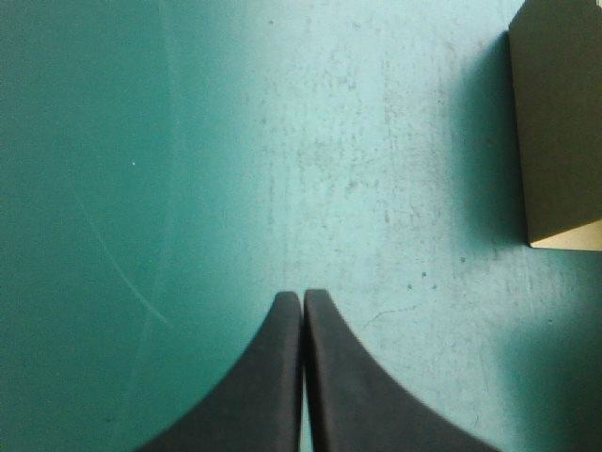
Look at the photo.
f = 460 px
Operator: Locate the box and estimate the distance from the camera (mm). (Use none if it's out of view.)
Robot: <560, 123>, 299 millimeters
